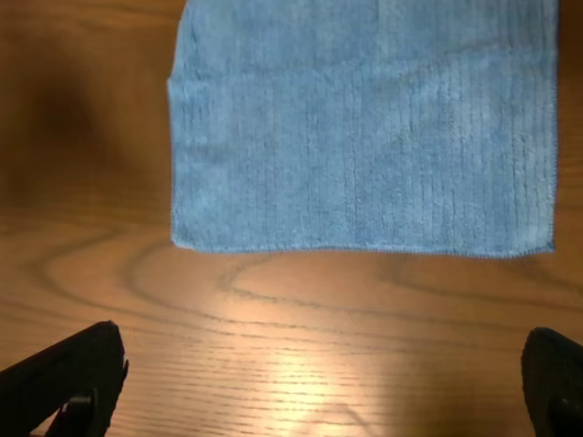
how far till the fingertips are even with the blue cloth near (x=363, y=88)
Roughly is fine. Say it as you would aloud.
twenty-six centimetres
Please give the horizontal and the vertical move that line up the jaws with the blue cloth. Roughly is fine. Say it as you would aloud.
right three centimetres, up two centimetres
